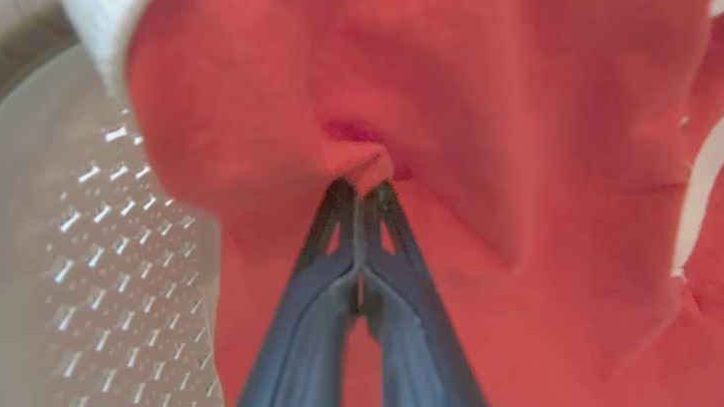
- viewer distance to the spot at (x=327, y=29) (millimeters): 77
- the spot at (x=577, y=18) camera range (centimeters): 8
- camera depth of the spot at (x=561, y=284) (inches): 5
